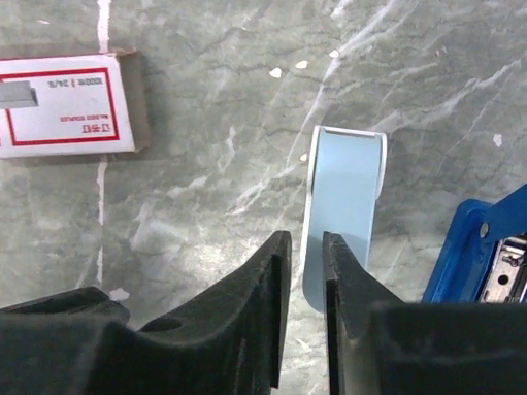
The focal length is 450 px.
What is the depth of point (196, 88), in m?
0.180
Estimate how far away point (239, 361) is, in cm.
7.8
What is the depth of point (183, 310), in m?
0.083
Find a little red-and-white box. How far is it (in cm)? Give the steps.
Position in the image: (37, 106)
Endpoints: (43, 58), (49, 155)
Apparent size = √((49 - 43)² + (155 - 58)²) = 97 px
Real size ≈ 3.6 cm
Distance from the camera = focal length · real size / apparent size = 450 · 3.6 / 97 = 16.7 cm
